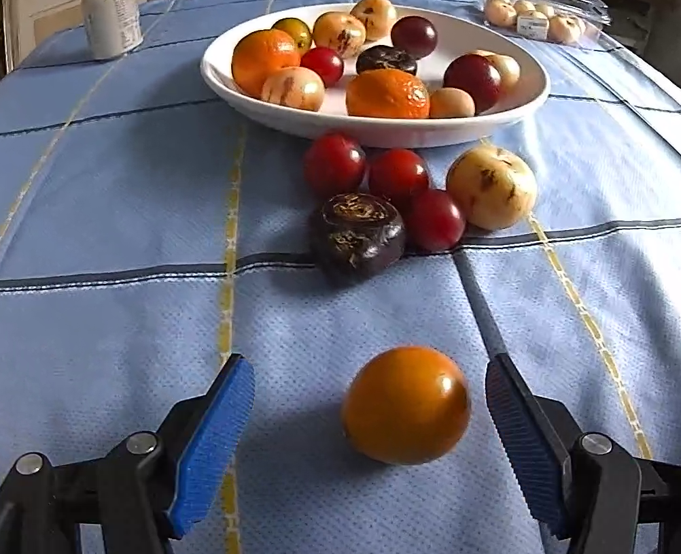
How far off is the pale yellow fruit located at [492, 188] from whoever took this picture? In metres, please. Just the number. 0.173
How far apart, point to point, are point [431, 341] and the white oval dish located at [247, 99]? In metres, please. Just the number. 0.156
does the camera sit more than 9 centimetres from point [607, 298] yes
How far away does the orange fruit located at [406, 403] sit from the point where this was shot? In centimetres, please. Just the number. 11.0
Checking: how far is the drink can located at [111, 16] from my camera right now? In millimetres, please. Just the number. 327
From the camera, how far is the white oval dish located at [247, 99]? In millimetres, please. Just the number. 208
